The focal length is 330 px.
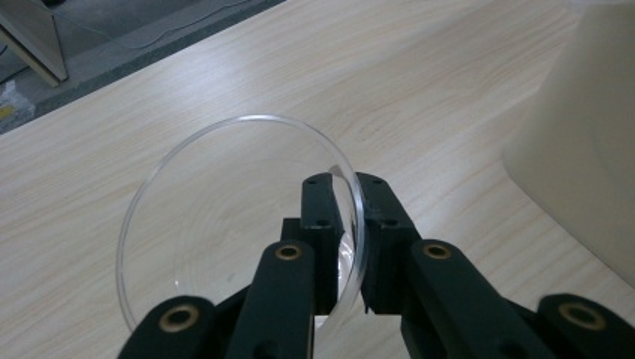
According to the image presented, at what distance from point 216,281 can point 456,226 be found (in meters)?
0.135

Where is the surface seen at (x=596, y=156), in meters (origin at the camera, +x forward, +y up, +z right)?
(0.134, 0.010, 0.116)

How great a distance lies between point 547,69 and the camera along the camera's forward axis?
22.5 centimetres

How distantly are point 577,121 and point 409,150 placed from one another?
3.44 inches

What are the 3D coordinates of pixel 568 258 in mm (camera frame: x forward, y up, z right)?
(165, -40, 128)

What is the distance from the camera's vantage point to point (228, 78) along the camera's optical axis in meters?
0.257

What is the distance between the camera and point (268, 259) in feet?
0.230

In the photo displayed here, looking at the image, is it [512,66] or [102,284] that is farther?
[512,66]

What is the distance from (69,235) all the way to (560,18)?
0.380m

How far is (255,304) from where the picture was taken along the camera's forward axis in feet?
0.189

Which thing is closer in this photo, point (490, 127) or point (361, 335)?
point (361, 335)

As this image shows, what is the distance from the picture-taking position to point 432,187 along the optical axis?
0.192m

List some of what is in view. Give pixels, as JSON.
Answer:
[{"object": "clear plastic lid", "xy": [225, 225]}]

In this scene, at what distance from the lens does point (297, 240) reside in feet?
0.263

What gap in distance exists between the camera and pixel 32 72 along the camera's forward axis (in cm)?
137.3

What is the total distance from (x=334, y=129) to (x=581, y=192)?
13.8 centimetres

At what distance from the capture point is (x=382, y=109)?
0.224 metres

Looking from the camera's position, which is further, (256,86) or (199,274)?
(256,86)
